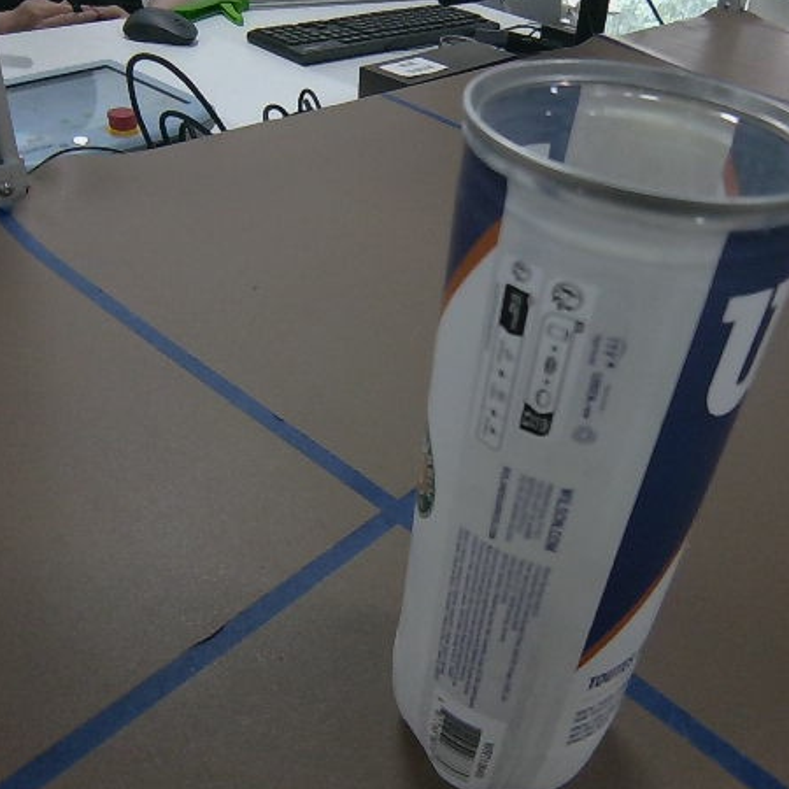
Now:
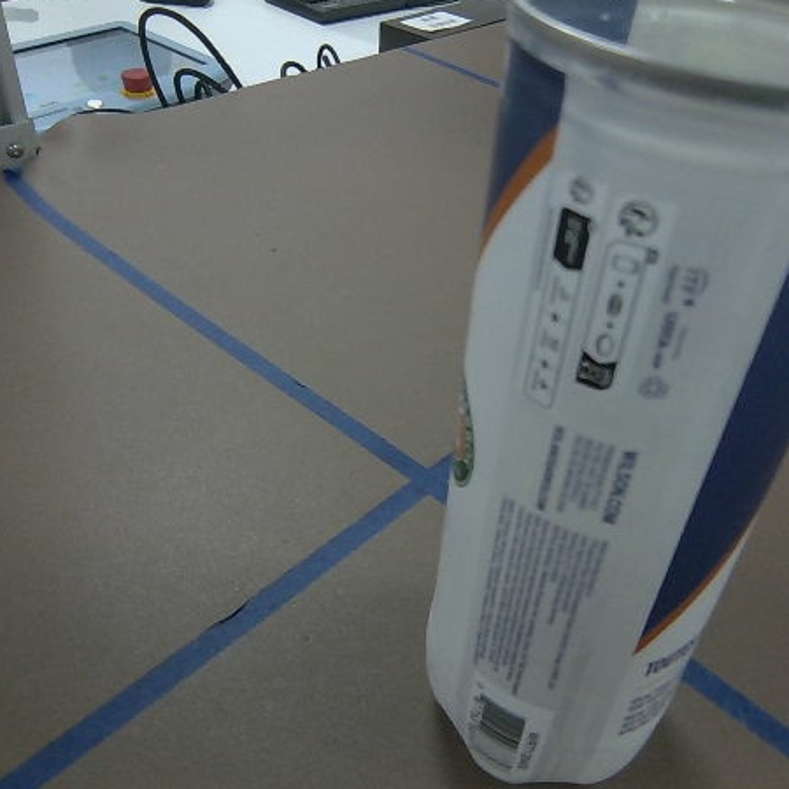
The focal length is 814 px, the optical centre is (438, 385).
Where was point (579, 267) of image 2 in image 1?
[520, 333]
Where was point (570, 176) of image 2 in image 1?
[512, 259]
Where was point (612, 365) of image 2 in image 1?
[550, 415]
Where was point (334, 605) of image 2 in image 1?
[307, 628]
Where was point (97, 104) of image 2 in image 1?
[83, 141]
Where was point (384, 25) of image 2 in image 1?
[364, 70]
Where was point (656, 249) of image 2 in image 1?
[582, 321]
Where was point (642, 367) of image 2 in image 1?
[574, 417]
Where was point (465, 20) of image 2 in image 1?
[442, 66]
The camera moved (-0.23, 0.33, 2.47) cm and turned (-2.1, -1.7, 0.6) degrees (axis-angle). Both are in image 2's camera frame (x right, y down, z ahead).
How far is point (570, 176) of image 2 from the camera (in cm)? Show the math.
Same point in image 1: (512, 259)
Lens distortion: small
Corrected for the turn = (512, 259) rotated by (2.1, 1.7, -0.6) degrees = (535, 227)
Disparity in y = 227 - 176 = 51 px
Pixels from centre = 227 - 385 = -158 px
Depth = (focal length * move down - pixels from centre * move ahead) / disparity = (814 * 0.33 - (-158) * 2.47) / 51 = (268.62 - (-390.26)) / 51 = 658.88 / 51 = 12.9 cm
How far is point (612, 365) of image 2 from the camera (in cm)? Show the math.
Same point in image 1: (550, 415)
Lens distortion: small
Corrected for the turn = (550, 415) rotated by (2.1, 1.7, -0.6) degrees = (575, 384)
Disparity in x = 575 - 612 = -37 px
Pixels from centre = 575 - 438 = 137 px
Depth = (focal length * move right - pixels from centre * move ahead) / disparity = (814 * (-0.23) - 137 * 2.47) / (-37) = (-187.22 - 338.39) / (-37) = -525.61 / (-37) = 14.2 cm
